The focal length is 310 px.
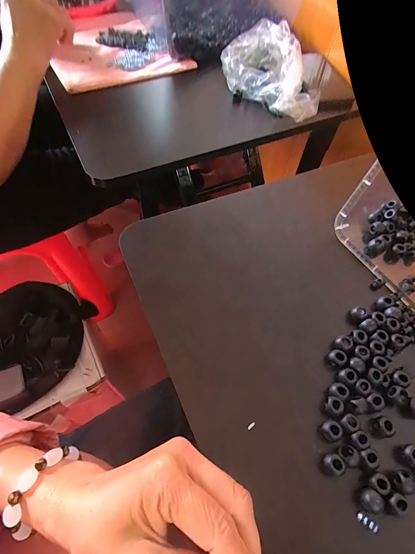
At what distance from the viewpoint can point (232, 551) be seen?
0.15 meters

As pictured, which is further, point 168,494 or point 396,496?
point 396,496

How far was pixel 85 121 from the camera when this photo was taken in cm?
52.4

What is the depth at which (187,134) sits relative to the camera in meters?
0.58

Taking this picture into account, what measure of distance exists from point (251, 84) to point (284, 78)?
53mm

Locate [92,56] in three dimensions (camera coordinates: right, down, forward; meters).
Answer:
(-0.215, -0.411, 0.571)

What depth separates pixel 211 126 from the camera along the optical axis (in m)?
0.57

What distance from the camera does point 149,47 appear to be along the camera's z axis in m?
0.61

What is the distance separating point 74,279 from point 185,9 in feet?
2.60

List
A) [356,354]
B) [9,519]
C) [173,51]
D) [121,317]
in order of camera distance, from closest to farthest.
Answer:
[9,519], [356,354], [173,51], [121,317]

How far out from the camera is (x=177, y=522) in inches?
6.05

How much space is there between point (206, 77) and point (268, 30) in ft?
0.41

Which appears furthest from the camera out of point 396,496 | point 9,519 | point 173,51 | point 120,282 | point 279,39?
point 120,282

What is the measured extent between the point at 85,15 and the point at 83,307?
611 mm

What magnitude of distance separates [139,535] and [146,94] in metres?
0.62

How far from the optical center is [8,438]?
0.799 feet

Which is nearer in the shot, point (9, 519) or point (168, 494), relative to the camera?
point (168, 494)

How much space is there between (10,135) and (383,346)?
21.40 inches

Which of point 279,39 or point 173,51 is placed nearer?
point 279,39

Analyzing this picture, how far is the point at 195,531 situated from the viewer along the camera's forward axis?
15.2 centimetres

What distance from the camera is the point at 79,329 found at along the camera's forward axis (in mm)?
580

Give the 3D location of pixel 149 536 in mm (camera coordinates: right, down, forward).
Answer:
(-31, 138, 163)

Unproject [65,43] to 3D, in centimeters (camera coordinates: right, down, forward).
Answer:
(-24.5, -40.3, 52.9)
